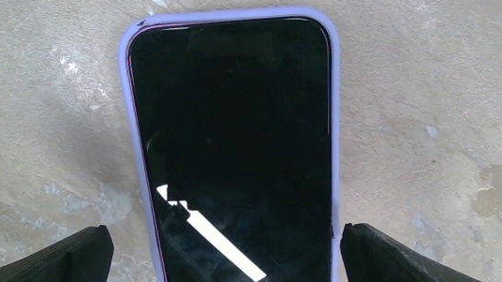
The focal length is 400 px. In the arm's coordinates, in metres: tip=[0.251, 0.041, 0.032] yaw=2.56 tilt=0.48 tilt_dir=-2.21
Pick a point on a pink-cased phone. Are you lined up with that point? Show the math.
Pink-cased phone: at (280, 11)
Where the gripper would land: (228, 216)
Error right in the picture ≈ 0.018 m
Error up in the picture ≈ 0.076 m
Picture right, in the arm's axes = (cos(yaw), sin(yaw)) = (cos(2.56), sin(2.56)) = (-0.836, 0.549)
Picture up, in the arm's axes = (-sin(yaw), cos(yaw)) = (-0.549, -0.836)
Move = error right * picture right + error up * picture up = 0.018 * (-0.836, 0.549) + 0.076 * (-0.549, -0.836) = (-0.057, -0.054) m
Goal = tip + move = (0.251, 0.041) + (-0.057, -0.054) = (0.194, -0.013) m
Distance to move = sqrt((-0.057)^2 + (-0.054)^2) = 0.079 m
Lined up (within 0.02 m)? 0.079 >= 0.02, so no
